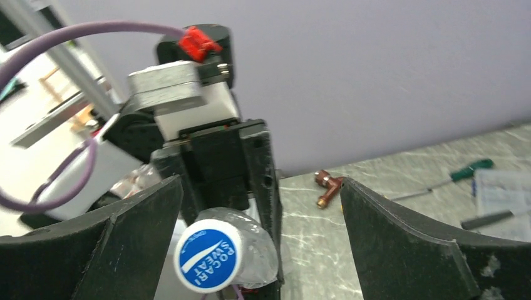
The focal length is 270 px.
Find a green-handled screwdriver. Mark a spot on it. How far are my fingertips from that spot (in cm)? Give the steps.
Where the fingertips would meet: at (259, 182), depth ≈ 14.9 cm
Green-handled screwdriver: at (485, 164), depth ≈ 57.1 cm
Forward = object depth - fingertip depth = 57.1 - 14.9 = 42.2 cm
Right of the fingertips ≈ 46.3 cm
Down from the fingertips ≈ 1.4 cm
Total distance = sqrt(forward^2 + right^2 + down^2) = sqrt(42.2^2 + 46.3^2 + 1.4^2) = 62.7 cm
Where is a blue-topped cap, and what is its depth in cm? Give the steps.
Pixel: (207, 255)
Opposite edges: (173, 256), (241, 256)
Size in the image = 241 - 173 = 68 px
True size ≈ 3.0 cm
Depth = focal length * true size / size in the image = 270 * 3.0 / 68 = 11.9 cm
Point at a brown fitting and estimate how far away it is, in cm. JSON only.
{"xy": [330, 182], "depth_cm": 67.4}
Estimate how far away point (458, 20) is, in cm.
51.4
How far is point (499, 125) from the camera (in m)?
0.669
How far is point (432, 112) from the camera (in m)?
0.647
